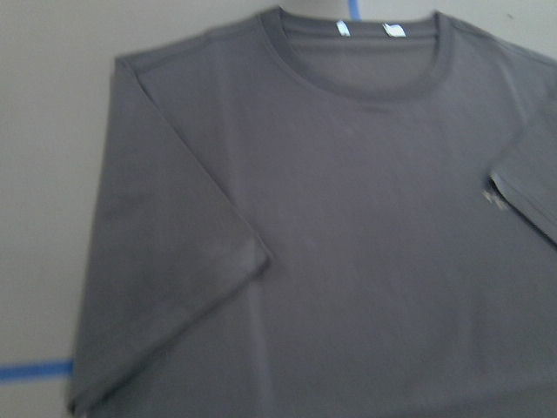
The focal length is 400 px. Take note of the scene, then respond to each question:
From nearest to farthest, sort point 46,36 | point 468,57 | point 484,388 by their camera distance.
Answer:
point 484,388
point 46,36
point 468,57

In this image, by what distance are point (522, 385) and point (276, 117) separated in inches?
11.10

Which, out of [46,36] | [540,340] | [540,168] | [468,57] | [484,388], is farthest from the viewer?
[468,57]

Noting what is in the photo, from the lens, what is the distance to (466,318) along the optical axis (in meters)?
0.310

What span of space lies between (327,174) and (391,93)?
111 millimetres

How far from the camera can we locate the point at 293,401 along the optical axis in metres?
0.269

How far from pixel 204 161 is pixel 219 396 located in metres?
0.171

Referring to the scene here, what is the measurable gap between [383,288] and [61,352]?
226 millimetres

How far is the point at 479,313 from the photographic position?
0.314m

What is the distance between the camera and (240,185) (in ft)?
1.042

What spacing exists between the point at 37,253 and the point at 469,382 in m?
0.318

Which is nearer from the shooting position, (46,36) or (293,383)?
(293,383)

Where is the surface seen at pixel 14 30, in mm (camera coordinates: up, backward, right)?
(151, -334, -220)

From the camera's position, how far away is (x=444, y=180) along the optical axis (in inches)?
13.92

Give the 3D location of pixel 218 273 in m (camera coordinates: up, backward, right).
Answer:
(-0.044, -0.290, -0.043)

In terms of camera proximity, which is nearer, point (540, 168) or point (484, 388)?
point (484, 388)

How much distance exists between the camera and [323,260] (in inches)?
12.10

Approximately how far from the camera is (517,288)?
327 mm

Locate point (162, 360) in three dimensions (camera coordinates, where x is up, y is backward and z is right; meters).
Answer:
(-0.097, -0.264, -0.076)

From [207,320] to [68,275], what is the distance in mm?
99

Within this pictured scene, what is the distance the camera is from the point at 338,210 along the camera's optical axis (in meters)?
0.325

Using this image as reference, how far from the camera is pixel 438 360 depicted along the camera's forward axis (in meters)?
0.295

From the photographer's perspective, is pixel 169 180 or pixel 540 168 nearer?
pixel 169 180
